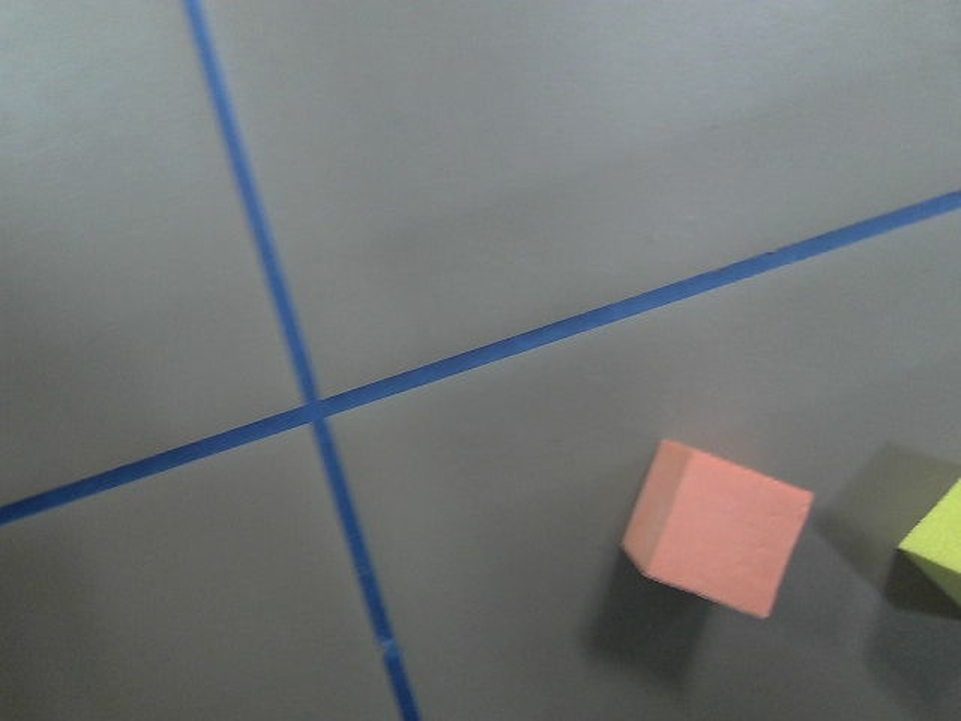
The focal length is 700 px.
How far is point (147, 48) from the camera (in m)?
0.399
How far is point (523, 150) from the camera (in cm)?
39.3
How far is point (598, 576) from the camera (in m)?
0.384
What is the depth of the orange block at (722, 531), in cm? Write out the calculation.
Physical size ≈ 7.8 cm
Endpoints: (639, 500), (789, 557)
Size in the image = sqrt((789 - 639)^2 + (557 - 500)^2) = 160 px
Distance from the camera = focal length * physical size / size in the image = 700 * 7.8 / 160 = 34.1 cm
